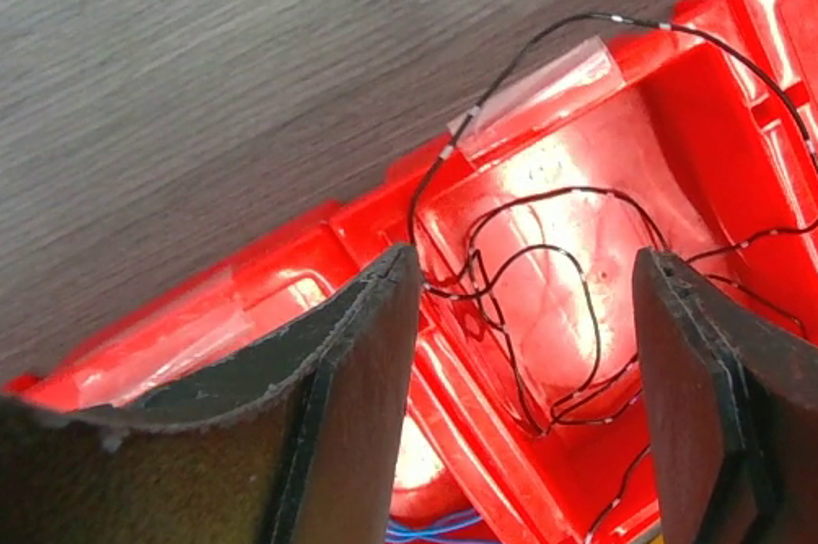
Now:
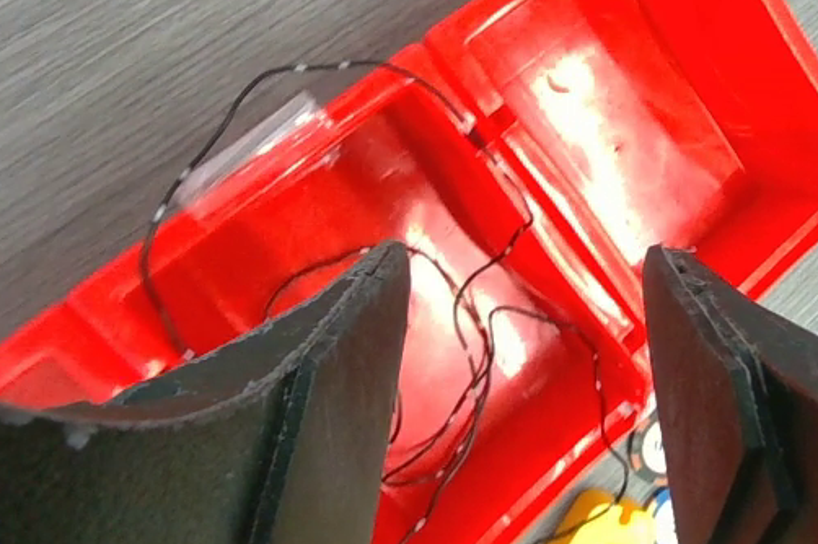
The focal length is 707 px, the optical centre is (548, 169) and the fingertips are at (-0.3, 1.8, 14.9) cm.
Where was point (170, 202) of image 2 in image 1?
[453, 138]
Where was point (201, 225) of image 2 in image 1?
[472, 164]
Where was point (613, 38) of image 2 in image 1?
out of view
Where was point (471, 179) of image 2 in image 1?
[730, 146]
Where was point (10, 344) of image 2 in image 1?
[271, 258]
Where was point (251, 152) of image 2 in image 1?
[536, 94]
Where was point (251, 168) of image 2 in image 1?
[531, 111]
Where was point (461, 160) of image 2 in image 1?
[730, 126]
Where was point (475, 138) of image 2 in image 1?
[762, 109]
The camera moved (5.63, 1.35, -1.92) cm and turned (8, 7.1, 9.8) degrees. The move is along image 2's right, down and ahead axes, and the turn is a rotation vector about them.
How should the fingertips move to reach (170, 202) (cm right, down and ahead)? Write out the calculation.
In image 1: (453, 138)
Lens distortion: small
With the camera's turn undone = (453, 138) rotated by (-8, -7.1, -9.8) degrees = (366, 262)
Shift in x = 366 - 170 = 196 px
Pixels from centre = 366 - 548 = -182 px
Depth = (focal length × move right - pixels from centre × move ahead) / shift = (707 × 5.63 - (-182) × (-1.92)) / 196 = (3980.41 - 349.44) / 196 = 3630.97 / 196 = 18.5 cm
Right of the camera = (x - centre x) × depth / focal length = (170 - 548) × 18.5 / 707 = -9.9 cm
Down from the camera = (y - centre y) × depth / focal length = (202 - 169) × 18.5 / 707 = 0.9 cm
From the fingertips = (right, down, depth) - fingertips = (-9.9, 0.9, 18.5) - (-0.3, 1.8, 14.9) = (-9.6, -0.9, 3.6) cm
Would the fingertips close on that exact spot? no
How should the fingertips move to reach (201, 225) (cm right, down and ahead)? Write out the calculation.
In image 1: (472, 164)
Lens distortion: small
With the camera's turn undone = (472, 164) rotated by (-8, -7.1, -9.8) degrees = (390, 285)
Shift in x = 390 - 201 = 189 px
Pixels from centre = 390 - 548 = -158 px
Depth = (focal length × move right - pixels from centre × move ahead) / shift = (707 × 5.63 - (-158) × (-1.92)) / 189 = (3980.41 - 303.36) / 189 = 3677.05 / 189 = 19.5 cm
Right of the camera = (x - centre x) × depth / focal length = (201 - 548) × 19.5 / 707 = -9.6 cm
Down from the camera = (y - centre y) × depth / focal length = (225 - 169) × 19.5 / 707 = 1.5 cm
From the fingertips = (right, down, depth) - fingertips = (-9.6, 1.5, 19.5) - (-0.3, 1.8, 14.9) = (-9.3, -0.3, 4.6) cm
Would the fingertips close on that exact spot? no
